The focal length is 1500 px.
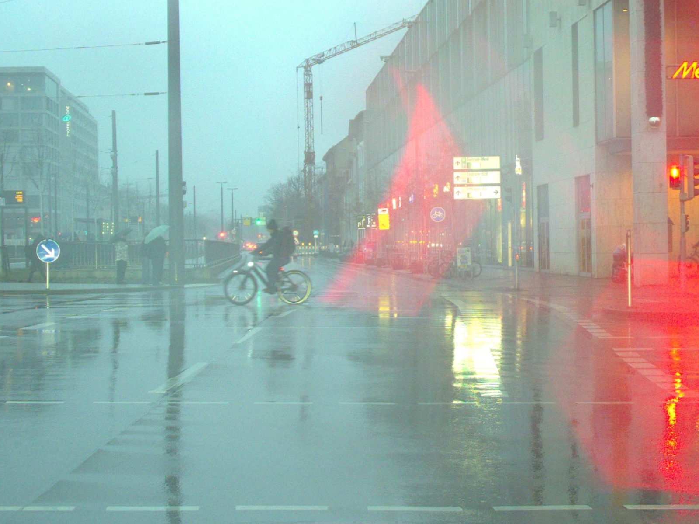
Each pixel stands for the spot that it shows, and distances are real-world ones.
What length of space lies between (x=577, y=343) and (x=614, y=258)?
20.8ft

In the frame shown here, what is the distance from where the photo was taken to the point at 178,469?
9412mm

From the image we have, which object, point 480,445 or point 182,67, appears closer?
point 182,67

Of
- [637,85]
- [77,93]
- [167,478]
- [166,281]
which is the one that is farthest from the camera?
[637,85]

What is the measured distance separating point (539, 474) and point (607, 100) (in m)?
14.6

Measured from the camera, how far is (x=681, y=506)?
8262 mm

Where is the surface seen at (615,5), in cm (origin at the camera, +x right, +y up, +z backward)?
(880, 845, -4951)

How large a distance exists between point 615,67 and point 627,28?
1.83 m

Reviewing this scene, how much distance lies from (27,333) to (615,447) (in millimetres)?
25143

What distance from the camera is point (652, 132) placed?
4505 cm

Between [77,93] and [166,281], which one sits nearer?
[77,93]

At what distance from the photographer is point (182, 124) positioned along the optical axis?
45758 mm

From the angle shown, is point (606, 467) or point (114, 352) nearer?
point (114, 352)

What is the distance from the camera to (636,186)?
167ft

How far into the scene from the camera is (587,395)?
5391cm

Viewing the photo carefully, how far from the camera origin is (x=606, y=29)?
5089cm

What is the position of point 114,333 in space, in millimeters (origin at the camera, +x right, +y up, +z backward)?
(-6220, -1875, -39672)

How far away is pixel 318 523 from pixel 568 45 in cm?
5063

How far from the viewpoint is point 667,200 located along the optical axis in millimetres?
45009

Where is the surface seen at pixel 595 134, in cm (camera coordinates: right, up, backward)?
(866, 447, -5271)

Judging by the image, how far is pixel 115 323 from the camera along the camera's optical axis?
39.8 m

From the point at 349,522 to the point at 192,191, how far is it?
38.3 metres

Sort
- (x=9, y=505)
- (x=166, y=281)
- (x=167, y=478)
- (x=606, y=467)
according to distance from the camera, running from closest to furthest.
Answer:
(x=9, y=505)
(x=167, y=478)
(x=166, y=281)
(x=606, y=467)
